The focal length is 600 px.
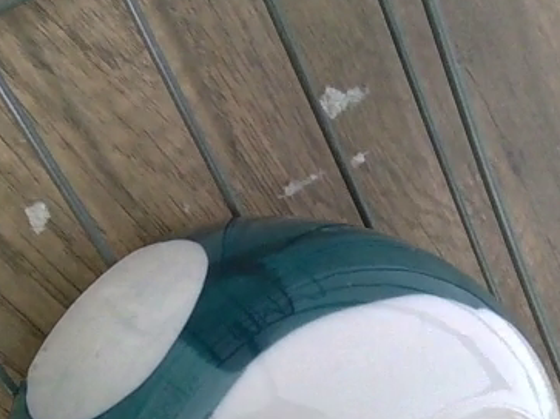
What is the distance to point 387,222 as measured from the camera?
0.183 meters

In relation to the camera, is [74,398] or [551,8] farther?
[551,8]

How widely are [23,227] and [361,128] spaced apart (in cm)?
9.5

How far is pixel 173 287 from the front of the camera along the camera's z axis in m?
0.095

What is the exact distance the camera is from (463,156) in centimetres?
19.9

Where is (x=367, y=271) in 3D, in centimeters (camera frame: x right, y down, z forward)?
(1.3, 1.0, 9.3)

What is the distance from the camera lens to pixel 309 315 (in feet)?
0.275

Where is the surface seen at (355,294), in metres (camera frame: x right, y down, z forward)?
(0.011, 0.013, 0.088)

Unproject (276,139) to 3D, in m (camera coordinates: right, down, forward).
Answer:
(-0.001, -0.018, 0.160)

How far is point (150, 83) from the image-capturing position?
0.140m

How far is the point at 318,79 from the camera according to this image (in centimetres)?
16.6

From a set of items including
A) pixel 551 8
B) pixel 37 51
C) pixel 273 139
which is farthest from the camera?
pixel 551 8

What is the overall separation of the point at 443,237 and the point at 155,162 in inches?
3.94

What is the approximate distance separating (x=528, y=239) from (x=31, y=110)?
172 millimetres

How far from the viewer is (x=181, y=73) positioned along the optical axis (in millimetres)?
144

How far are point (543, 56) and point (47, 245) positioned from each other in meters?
0.176

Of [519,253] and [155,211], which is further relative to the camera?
[519,253]

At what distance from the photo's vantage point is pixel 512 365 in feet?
0.308

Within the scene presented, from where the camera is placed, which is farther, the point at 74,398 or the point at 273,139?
the point at 273,139

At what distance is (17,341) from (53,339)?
1.06 inches

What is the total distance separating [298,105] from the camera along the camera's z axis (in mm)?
163

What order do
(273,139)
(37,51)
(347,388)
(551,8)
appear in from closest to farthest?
(347,388) → (37,51) → (273,139) → (551,8)
